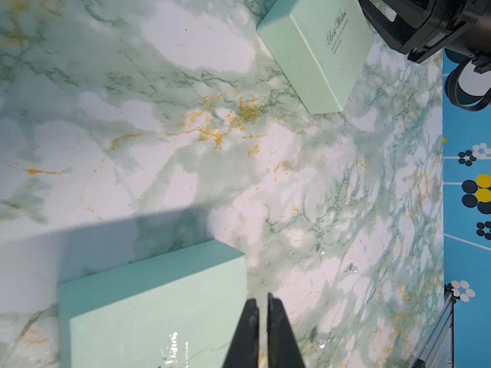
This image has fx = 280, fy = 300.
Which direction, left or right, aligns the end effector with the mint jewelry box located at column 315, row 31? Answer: Right.
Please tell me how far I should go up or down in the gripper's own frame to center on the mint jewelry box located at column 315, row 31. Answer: Up by 7.4 cm.
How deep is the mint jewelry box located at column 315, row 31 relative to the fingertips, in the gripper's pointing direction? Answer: 17.2 cm.
